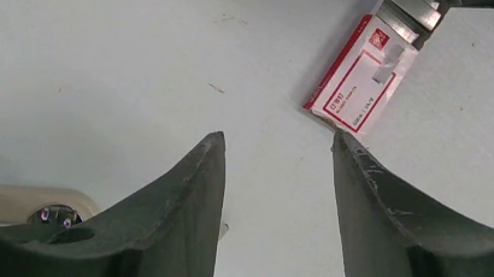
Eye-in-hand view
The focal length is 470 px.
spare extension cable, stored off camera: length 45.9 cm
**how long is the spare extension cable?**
The spare extension cable is 45.9 cm long.

**Give the distance from the end effector fingertips to the point near [56, 214].**
0.145 metres

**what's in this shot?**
Two dark gripper fingers over a pale, marked surface, with a red-and-white labelled item joined to something metallic at upper right and a beige object with a dark shiny round part at lower left.

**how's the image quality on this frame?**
It's a bit soft and low-res, with fairly even lighting.

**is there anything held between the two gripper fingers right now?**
No, nothing between them.

**Give me the fingertip distance to the point near [363, 84].**
0.124 metres

